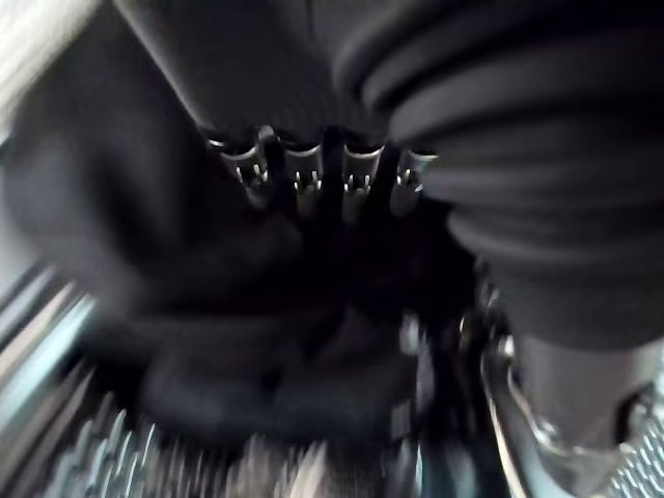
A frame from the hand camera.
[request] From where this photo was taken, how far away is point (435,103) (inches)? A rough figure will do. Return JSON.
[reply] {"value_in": 2}
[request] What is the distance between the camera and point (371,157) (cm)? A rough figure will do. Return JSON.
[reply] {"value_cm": 11}
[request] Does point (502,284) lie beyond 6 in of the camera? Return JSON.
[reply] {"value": false}
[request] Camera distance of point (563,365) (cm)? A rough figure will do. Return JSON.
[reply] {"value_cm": 8}
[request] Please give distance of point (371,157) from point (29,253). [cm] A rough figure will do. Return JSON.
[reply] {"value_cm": 16}
